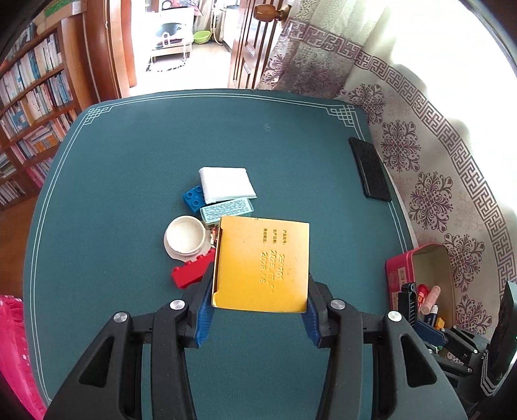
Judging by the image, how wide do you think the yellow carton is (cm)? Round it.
5 centimeters

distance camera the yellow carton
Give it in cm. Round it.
9 centimeters

